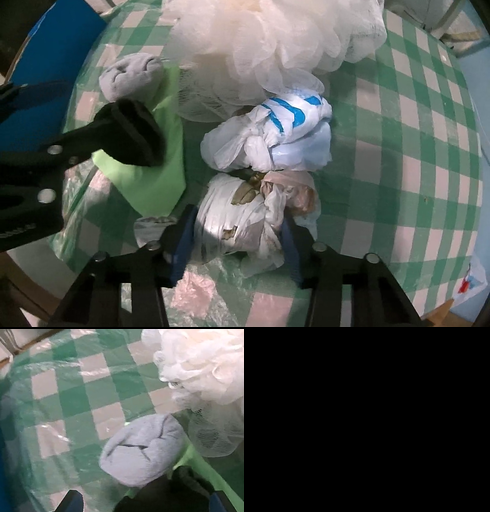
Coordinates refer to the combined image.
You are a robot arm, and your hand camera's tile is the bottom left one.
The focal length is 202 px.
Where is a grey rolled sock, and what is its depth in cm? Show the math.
Location: (141, 450)
Opposite edges: (109, 475), (180, 425)
Size in the image = √((180 − 109)² + (475 − 425)²) = 87 px
Real size ≈ 6.5 cm
Depth = focal length × real size ÷ size in the image = 202 × 6.5 ÷ 87 = 15.1 cm
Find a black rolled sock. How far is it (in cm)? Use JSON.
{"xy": [166, 506], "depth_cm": 13.3}
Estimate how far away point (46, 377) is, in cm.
20.6
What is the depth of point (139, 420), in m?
0.15
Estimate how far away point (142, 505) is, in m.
0.14
